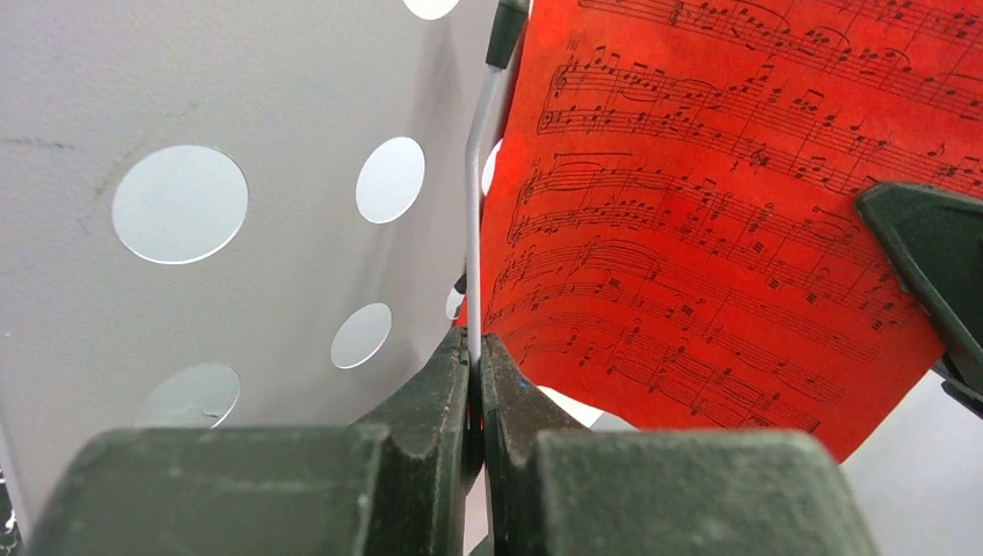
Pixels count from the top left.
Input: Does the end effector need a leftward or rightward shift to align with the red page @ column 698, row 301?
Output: right
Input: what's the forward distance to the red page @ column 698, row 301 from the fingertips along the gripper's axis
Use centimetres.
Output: 4
